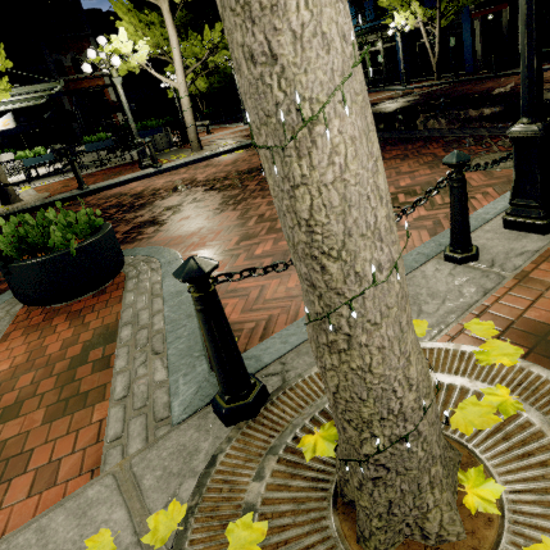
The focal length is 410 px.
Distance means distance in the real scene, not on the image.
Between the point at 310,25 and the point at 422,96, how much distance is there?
705 inches

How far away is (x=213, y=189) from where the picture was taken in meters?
8.37

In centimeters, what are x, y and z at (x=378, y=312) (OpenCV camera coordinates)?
(29, 10, 113)

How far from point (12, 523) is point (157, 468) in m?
0.65

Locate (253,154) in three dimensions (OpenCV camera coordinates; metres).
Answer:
(-0.58, -3.47, 11.52)

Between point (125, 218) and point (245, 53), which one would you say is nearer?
point (245, 53)

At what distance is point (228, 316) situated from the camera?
11.6 ft

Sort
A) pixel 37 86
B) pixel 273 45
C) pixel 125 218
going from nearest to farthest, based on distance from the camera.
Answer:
pixel 273 45 < pixel 125 218 < pixel 37 86

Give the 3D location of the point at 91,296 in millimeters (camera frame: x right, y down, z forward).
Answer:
(-1780, 184, 4348)

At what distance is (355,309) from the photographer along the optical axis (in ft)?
3.65

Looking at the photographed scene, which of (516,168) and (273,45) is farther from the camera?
(516,168)

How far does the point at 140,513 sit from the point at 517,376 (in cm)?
180

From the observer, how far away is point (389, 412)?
125 cm

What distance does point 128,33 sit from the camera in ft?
37.7

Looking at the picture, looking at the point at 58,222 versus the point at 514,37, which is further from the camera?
the point at 514,37

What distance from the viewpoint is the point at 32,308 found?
14.7 ft

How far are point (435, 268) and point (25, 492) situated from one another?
277 cm

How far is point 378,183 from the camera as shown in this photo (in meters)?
1.04

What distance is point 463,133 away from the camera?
304 inches

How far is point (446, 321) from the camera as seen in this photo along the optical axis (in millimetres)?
2460

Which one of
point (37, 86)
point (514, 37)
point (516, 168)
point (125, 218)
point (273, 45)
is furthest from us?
point (514, 37)

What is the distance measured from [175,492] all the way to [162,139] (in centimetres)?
1608

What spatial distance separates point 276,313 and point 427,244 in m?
1.42
